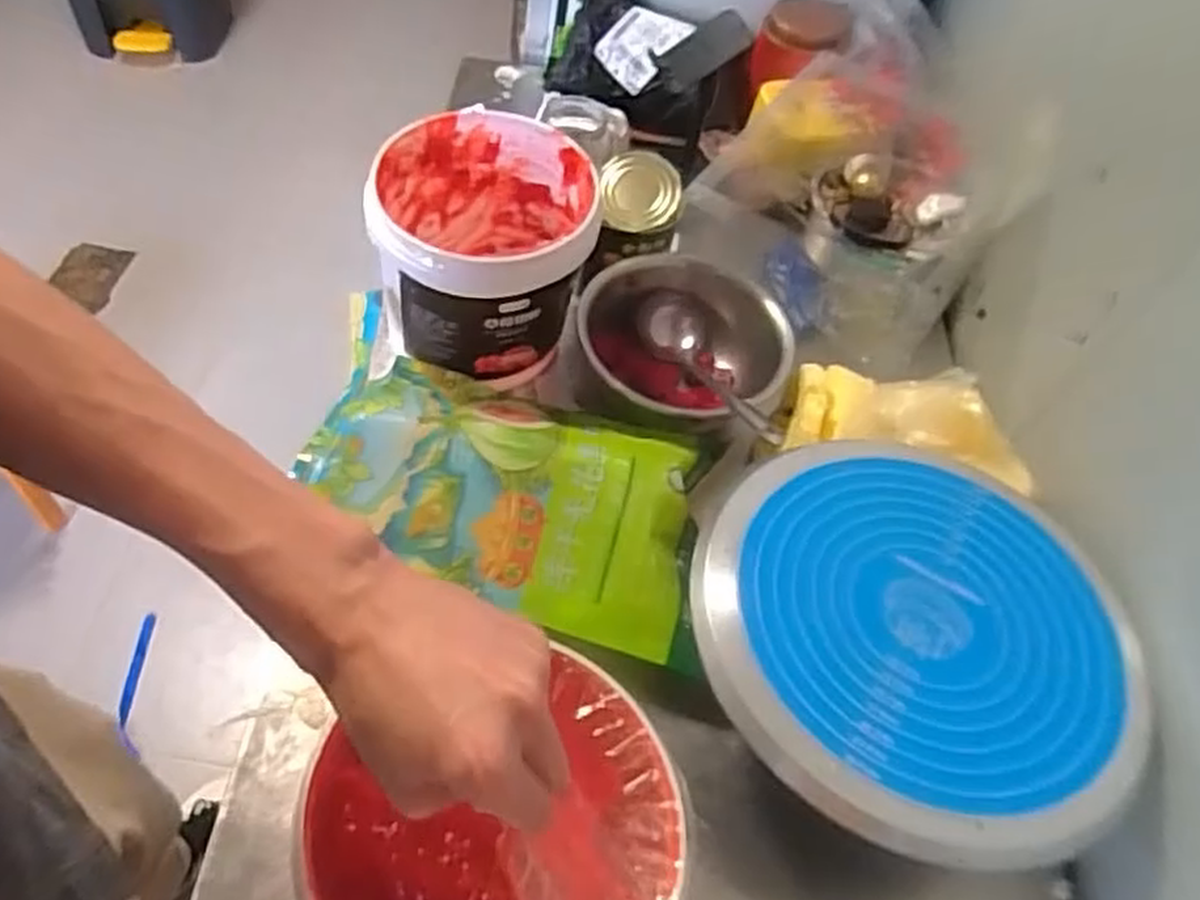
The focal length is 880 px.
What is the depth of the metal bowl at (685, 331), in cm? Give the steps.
Opposite edges: (576, 340), (795, 340)
True span ≈ 21.0 cm
Span in pixels = 795 − 576 = 219 px
Distance from the camera = focal length × true span / span in pixels = 880 × 21.0 / 219 = 84.4 cm
